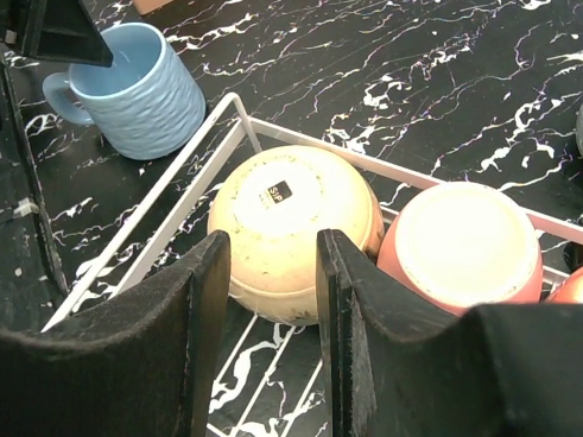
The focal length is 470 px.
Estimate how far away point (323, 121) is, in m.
0.430
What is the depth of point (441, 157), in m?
0.389
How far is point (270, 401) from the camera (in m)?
0.317
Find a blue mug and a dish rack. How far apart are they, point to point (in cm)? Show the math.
Blue mug: at (146, 103), depth ≈ 38.8 cm
Dish rack: at (248, 127), depth ≈ 30.8 cm
Difference across the image ≈ 9.8 cm
Depth difference = 38.8 − 30.8 = 8.0 cm
Total distance = √(difference across the image² + depth difference²) = √(9.8² + 8.0²) = 12.7 cm
